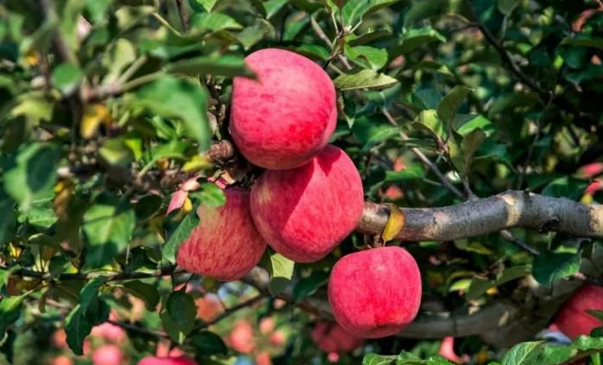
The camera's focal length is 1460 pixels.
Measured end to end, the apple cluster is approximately 223 mm.
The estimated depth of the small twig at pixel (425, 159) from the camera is 1373 mm.
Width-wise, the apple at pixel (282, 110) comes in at 82 mm.
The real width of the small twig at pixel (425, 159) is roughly 6 mm.
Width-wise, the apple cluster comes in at 146 mm.
